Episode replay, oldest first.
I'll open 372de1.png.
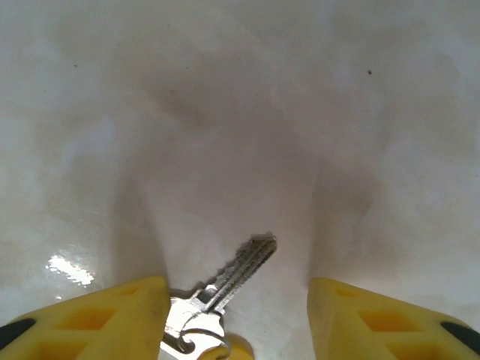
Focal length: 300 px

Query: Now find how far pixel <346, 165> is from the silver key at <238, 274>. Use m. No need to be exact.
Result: 0.05 meters
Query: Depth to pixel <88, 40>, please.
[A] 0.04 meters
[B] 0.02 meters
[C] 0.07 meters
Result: C
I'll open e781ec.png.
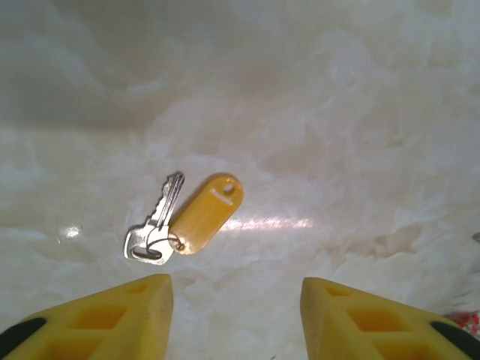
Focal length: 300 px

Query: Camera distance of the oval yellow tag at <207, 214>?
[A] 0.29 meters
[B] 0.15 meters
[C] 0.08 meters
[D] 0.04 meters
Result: B
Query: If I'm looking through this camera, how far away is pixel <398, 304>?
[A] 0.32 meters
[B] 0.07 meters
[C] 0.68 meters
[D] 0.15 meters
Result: B
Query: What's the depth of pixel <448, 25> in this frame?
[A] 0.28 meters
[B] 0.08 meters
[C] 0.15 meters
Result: C
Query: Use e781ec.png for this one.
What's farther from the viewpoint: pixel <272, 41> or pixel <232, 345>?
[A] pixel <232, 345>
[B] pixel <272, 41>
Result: A
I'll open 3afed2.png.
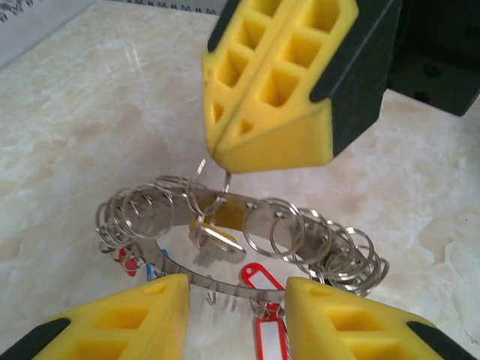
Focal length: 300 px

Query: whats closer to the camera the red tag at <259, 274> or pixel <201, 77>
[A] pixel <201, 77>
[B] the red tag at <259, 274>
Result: B
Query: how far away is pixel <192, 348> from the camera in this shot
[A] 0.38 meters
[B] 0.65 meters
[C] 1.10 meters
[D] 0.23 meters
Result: D
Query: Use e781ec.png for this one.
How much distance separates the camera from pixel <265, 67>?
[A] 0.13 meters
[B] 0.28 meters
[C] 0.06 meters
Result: A
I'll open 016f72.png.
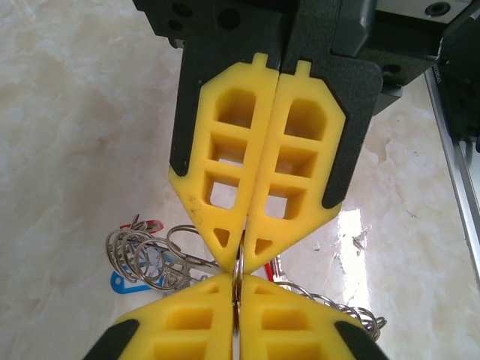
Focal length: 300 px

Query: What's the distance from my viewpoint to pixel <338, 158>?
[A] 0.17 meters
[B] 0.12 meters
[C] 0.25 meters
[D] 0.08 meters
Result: D
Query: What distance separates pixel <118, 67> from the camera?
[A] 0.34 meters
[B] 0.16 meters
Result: A
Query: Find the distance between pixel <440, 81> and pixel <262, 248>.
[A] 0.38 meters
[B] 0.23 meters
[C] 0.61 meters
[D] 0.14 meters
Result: A
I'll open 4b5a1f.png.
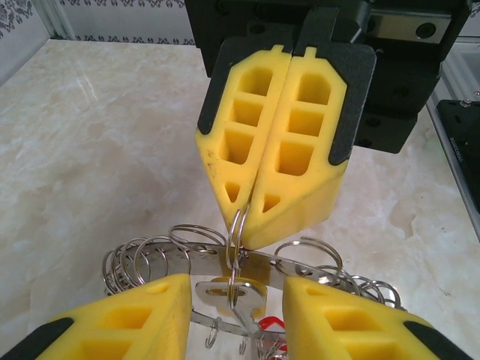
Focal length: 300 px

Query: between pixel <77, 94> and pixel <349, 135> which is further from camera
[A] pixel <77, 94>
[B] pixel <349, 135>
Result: A
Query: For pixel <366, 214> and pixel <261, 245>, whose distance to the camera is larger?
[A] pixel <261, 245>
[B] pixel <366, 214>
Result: B
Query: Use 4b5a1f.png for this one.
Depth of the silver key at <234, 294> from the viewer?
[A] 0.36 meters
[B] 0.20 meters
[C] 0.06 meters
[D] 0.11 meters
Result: D
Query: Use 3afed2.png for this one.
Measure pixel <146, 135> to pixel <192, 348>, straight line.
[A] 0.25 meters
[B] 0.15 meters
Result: A
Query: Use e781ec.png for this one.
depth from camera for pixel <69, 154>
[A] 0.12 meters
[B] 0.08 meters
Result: A
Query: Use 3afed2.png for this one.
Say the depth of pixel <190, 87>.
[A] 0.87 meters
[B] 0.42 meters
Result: B
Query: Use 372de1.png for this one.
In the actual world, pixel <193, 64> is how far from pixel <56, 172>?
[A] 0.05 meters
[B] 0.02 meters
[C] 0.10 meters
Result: A
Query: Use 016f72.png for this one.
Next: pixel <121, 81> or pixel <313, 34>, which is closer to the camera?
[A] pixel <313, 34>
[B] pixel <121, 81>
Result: A
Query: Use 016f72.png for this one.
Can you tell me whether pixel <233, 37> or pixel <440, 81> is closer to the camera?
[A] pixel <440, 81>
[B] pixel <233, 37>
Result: B
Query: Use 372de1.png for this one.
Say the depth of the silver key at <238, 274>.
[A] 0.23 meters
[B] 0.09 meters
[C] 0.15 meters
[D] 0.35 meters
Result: B
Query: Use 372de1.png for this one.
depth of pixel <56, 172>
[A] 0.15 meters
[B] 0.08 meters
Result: B
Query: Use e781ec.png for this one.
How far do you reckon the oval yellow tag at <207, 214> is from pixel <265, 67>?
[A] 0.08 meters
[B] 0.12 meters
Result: A
